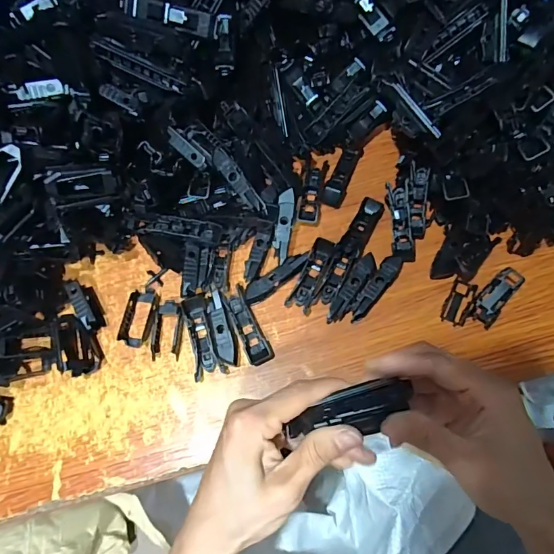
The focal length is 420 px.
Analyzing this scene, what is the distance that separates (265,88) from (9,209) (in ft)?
0.770

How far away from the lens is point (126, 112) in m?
0.333

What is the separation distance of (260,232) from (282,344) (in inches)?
3.85

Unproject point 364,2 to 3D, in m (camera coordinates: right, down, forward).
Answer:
(0.072, -0.227, 0.346)

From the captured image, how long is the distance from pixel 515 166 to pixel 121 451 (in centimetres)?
38.7

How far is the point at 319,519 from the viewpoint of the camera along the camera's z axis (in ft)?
1.461

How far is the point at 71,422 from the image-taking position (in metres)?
0.331

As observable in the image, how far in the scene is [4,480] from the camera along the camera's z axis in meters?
0.317

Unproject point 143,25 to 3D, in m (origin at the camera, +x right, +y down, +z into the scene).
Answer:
(-0.099, -0.187, 0.311)

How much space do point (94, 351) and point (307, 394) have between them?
0.194m

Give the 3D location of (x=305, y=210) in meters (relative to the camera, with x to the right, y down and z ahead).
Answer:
(0.026, -0.062, 0.389)

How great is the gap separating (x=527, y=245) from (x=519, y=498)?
210mm

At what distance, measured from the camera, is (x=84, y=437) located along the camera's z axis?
0.326 m

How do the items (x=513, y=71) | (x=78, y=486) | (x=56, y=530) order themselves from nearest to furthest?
(x=78, y=486)
(x=513, y=71)
(x=56, y=530)

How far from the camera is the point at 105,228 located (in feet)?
1.183

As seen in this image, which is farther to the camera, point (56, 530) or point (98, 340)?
point (56, 530)

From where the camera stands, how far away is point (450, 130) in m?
0.341

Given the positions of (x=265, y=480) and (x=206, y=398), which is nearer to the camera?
(x=265, y=480)

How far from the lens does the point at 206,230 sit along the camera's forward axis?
362 mm

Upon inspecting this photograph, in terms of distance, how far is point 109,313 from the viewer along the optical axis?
360 millimetres

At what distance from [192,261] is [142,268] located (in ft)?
0.179

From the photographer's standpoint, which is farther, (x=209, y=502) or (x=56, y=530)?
(x=56, y=530)

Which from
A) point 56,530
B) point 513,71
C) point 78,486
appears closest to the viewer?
point 78,486
